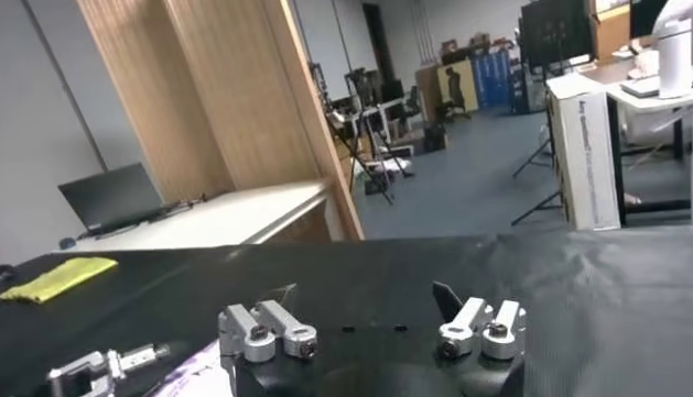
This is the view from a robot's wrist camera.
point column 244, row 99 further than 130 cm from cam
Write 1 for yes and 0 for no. 1
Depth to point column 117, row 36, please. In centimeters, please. Its depth is about 202.8 cm.
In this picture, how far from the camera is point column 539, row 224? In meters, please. About 2.204 m from the camera.
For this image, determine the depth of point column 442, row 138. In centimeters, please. Looks like 526.8 cm.
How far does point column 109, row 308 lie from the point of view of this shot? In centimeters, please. 74.3 cm from the camera.
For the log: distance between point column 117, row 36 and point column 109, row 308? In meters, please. About 1.881 m, straight-line.
